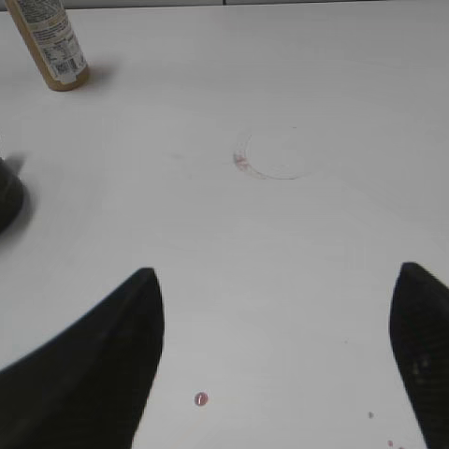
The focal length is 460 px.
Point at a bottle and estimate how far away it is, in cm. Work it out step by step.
Pixel: (41, 21)
Opposite edges: (29, 49), (71, 27)
Span in the image = sqrt((71 - 29)**2 + (49 - 27)**2) = 47 px
Real span ~ 4.9 cm
Depth = focal length * real span / span in the image = 460 * 4.9 / 47 = 48.0 cm
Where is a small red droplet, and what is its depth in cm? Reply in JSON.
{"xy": [201, 398], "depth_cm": 31.3}
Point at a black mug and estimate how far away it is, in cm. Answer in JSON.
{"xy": [2, 186], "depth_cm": 38.5}
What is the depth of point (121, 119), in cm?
49.2
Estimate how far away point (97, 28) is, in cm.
60.6
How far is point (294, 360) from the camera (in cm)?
32.5
